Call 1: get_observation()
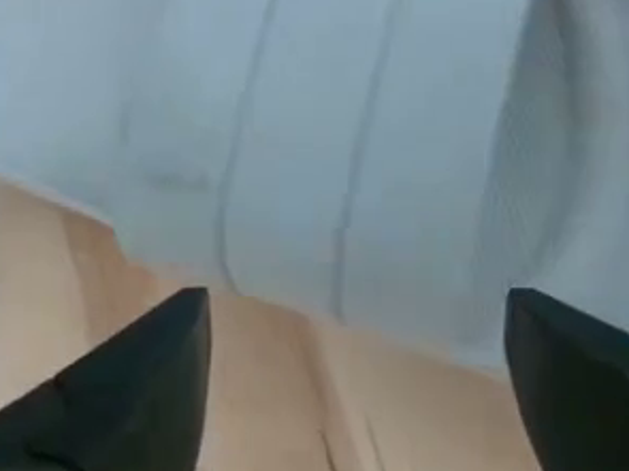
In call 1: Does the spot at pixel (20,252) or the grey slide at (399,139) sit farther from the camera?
spot at pixel (20,252)

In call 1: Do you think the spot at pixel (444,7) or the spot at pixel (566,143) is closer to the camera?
spot at pixel (444,7)

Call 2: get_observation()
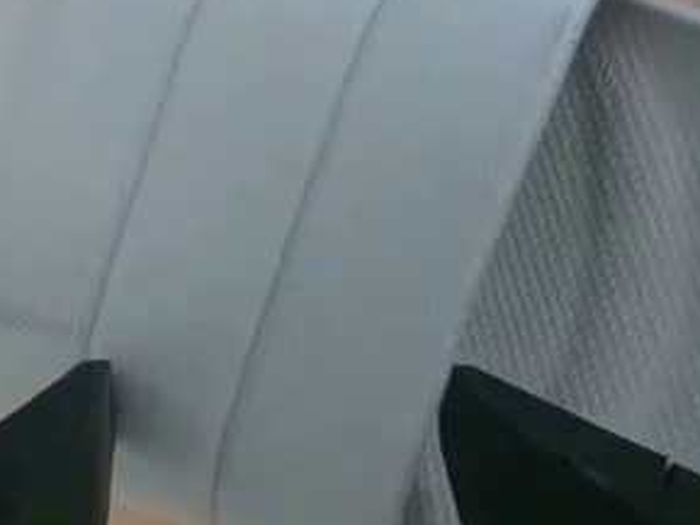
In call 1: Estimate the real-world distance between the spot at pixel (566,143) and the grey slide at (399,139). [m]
0.046

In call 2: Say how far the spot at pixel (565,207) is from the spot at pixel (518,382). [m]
0.027

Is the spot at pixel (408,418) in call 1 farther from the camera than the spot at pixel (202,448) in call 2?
yep

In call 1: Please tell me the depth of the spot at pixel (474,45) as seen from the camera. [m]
0.124

